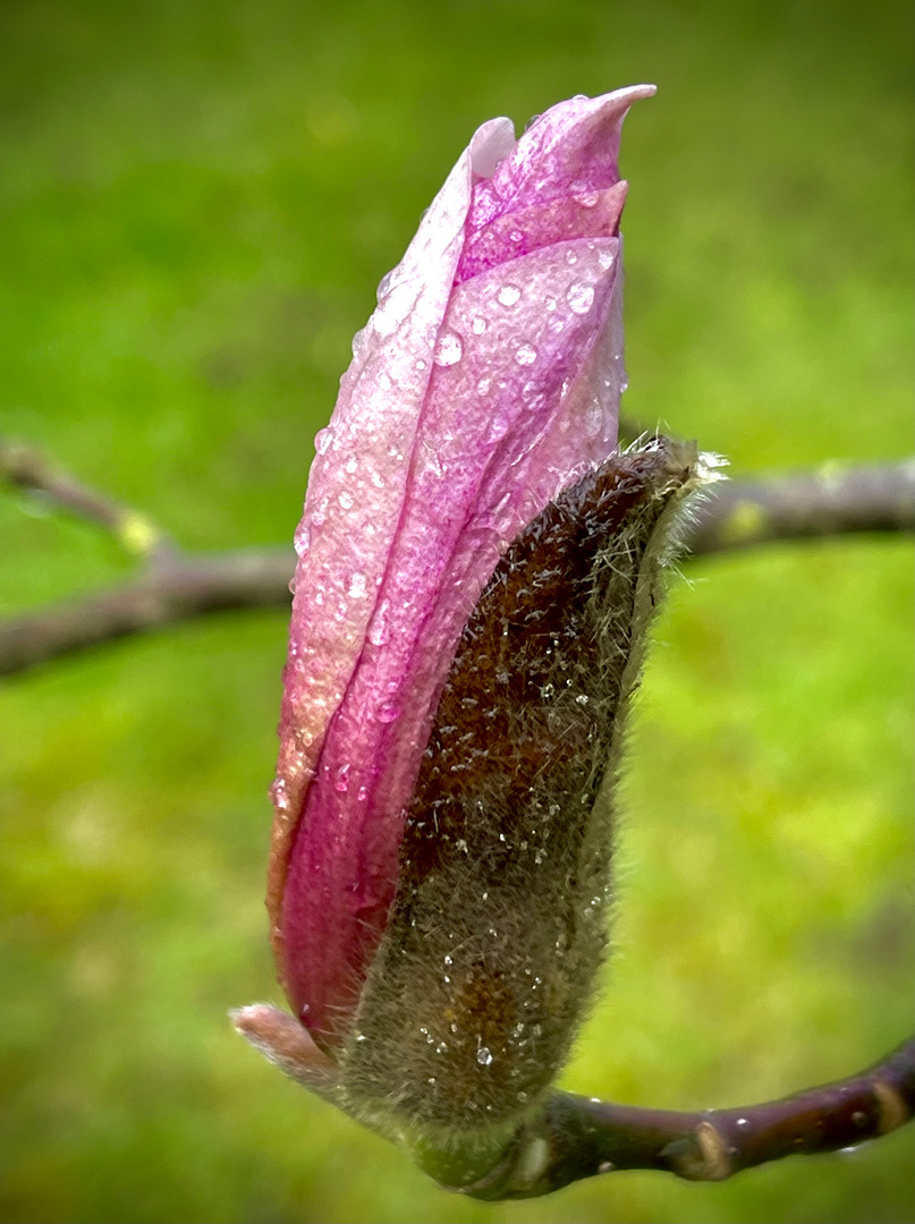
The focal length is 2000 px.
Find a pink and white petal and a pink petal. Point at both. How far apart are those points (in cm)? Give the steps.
Pink and white petal: at (441, 581), depth ≈ 9.7 cm
Pink petal: at (430, 513), depth ≈ 9.7 cm
Offset in the image plane ≈ 0.3 cm
Depth offset = 9.7 - 9.7 = 0.0 cm
Straight-line distance = √(offset in the image plane² + depth offset²) = √(0.3² + 0.0²) = 0.3 cm
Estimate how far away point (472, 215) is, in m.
0.097
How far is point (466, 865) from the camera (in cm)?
10.2
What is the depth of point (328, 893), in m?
0.102
